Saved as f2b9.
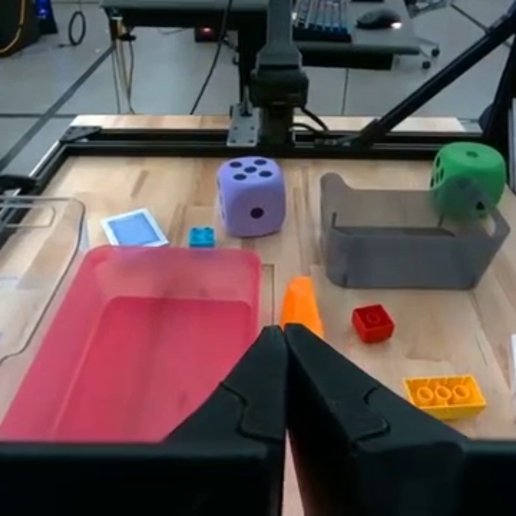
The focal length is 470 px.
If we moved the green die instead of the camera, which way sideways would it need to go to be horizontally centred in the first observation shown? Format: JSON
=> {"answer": "left"}
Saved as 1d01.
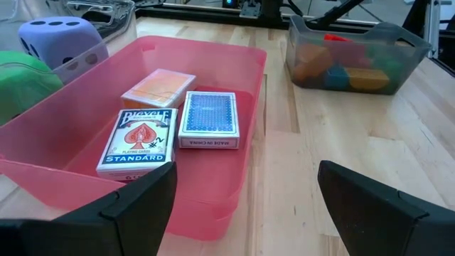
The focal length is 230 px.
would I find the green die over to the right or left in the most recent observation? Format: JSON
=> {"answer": "left"}
